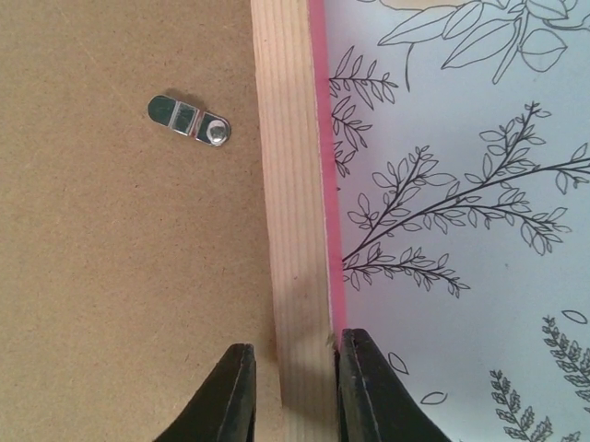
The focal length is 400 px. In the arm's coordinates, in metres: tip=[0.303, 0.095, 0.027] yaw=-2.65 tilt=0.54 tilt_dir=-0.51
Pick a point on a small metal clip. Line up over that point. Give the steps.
Small metal clip: pixel (193, 122)
Where the gripper would land: (279, 365)
Gap right in the image ≈ -0.024 m
Gap up in the image ≈ 0.062 m
Image right, in the arm's axes = (cos(yaw), sin(yaw)) = (cos(-2.65), sin(-2.65)) = (-0.882, -0.472)
Image up, in the arm's axes = (-sin(yaw), cos(yaw)) = (0.472, -0.882)
Move = gap right × image right + gap up × image up = -0.024 × (-0.882, -0.472) + 0.062 × (0.472, -0.882) = (0.050, -0.043) m
New position = tip + move = (0.303, 0.095) + (0.050, -0.043) = (0.353, 0.052) m
Length of the move = √(0.050² + (-0.043)²) = 0.066 m
Lined up to begin with (within 0.02 m)? 0.066 ≥ 0.02, so no
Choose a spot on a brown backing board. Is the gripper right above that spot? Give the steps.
Brown backing board: pixel (76, 266)
Where the gripper would land: (279, 365)
Gap right in the image ≈ -0.071 m
Gap up in the image ≈ 0.021 m
Image right, in the arm's axes = (cos(yaw), sin(yaw)) = (cos(-2.65), sin(-2.65)) = (-0.882, -0.472)
Image up, in the arm's axes = (-sin(yaw), cos(yaw)) = (0.472, -0.882)
Move = gap right × image right + gap up × image up = -0.071 × (-0.882, -0.472) + 0.021 × (0.472, -0.882) = (0.073, 0.015) m
New position = tip + move = (0.303, 0.095) + (0.073, 0.015) = (0.376, 0.110) m
Length of the move = √(0.073² + 0.015²) = 0.075 m
Lined up (within 0.02 m)? 0.075 ≥ 0.02, so no
